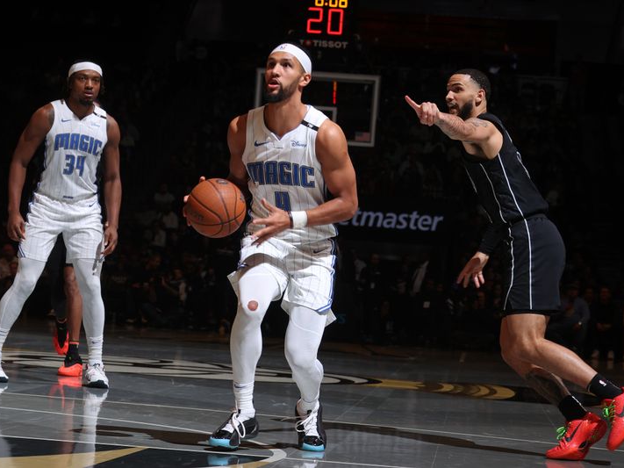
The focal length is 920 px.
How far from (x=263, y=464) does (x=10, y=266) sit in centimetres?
1110

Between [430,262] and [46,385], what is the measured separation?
921 centimetres

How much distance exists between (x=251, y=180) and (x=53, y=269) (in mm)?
2691

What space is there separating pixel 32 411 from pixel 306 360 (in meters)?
1.55

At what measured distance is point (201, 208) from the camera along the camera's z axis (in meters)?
4.31

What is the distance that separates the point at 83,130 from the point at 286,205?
228 cm

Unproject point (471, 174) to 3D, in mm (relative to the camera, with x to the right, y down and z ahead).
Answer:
(830, -310, 4788)

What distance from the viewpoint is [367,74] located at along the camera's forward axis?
1289cm

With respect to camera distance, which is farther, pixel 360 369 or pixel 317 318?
pixel 360 369

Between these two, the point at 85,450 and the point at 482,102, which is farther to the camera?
the point at 482,102

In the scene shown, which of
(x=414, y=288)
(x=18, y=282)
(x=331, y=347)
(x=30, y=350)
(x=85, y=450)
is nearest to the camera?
(x=85, y=450)

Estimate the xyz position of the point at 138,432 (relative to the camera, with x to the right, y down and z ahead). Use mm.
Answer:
(-838, 956, 4412)

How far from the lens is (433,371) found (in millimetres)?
9005

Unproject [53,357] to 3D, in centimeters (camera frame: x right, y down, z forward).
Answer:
(-218, 105, 772)

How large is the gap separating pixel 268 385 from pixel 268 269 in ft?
8.34

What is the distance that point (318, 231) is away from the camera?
4486 millimetres

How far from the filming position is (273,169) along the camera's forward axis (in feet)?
14.6

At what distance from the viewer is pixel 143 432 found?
14.5 ft

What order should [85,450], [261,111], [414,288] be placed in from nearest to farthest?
[85,450] < [261,111] < [414,288]

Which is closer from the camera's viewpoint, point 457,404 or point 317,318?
point 317,318

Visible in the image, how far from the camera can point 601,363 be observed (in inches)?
467

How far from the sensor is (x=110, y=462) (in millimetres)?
3637

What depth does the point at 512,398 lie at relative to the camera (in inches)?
278
